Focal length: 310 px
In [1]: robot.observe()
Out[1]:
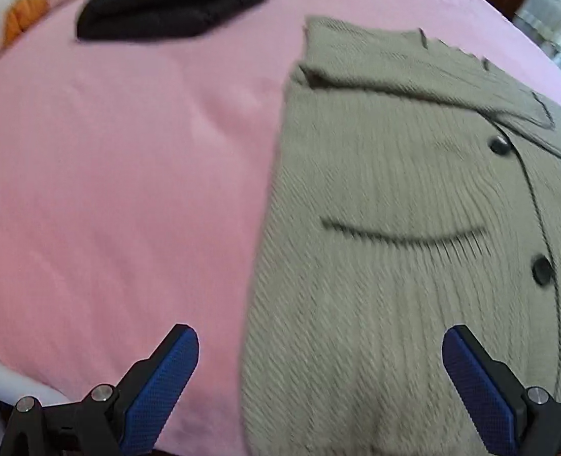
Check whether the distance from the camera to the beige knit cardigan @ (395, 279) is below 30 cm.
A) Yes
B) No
A) Yes

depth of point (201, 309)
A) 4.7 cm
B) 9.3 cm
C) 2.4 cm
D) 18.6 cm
D) 18.6 cm

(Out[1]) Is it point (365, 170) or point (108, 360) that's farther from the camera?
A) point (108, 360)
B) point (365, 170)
B) point (365, 170)

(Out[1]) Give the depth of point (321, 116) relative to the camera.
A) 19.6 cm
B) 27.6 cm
B) 27.6 cm

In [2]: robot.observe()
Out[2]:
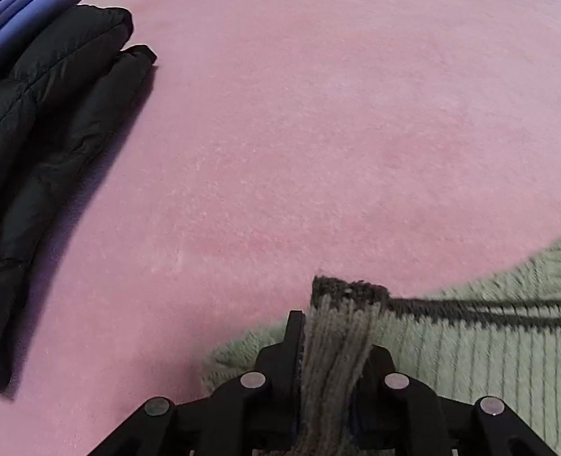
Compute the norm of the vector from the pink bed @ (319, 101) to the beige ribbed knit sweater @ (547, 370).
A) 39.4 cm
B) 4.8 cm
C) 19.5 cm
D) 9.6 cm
C) 19.5 cm

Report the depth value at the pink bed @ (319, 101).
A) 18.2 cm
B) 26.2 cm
A) 18.2 cm

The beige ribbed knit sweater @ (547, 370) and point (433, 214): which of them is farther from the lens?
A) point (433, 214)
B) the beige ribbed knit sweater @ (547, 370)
A) point (433, 214)

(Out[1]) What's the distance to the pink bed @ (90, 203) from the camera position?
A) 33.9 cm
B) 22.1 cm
B) 22.1 cm

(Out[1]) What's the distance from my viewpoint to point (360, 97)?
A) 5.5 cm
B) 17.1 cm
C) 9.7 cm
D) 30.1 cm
D) 30.1 cm

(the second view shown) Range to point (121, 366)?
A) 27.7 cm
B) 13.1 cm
B) 13.1 cm

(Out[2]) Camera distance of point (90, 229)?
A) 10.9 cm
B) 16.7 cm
B) 16.7 cm

